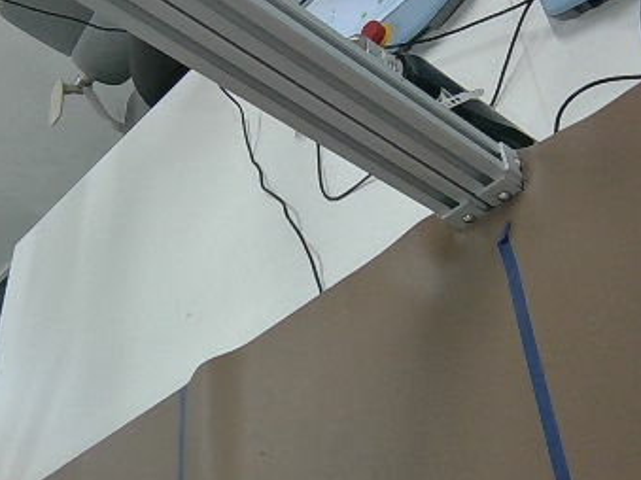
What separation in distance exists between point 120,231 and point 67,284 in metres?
0.162

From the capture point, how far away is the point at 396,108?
550 millimetres

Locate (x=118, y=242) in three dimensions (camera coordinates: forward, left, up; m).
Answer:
(1.402, 0.324, -0.004)

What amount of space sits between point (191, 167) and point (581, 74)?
0.681 metres

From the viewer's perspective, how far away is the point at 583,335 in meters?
0.541

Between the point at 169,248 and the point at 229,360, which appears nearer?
the point at 229,360

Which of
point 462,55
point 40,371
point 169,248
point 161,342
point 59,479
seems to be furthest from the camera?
point 40,371

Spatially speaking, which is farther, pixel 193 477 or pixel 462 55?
pixel 462 55

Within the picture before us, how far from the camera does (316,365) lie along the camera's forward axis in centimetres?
73.0

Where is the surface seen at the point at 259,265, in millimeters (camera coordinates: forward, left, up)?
(1059, 73, -31)

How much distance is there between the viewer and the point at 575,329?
0.547 metres

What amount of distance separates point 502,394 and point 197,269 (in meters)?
0.664

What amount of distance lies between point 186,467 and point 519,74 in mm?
487

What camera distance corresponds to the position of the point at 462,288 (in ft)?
2.083

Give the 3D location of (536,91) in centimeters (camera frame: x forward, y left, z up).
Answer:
(80.7, -20.0, 13.8)

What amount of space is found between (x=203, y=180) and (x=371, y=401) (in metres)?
0.666

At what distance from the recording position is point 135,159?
1480mm

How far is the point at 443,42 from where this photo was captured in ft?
3.084

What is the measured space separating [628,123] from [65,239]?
1212 millimetres

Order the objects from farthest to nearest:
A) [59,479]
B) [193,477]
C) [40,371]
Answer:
[40,371], [59,479], [193,477]

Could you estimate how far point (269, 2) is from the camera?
0.494m

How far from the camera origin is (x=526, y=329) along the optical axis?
576 millimetres
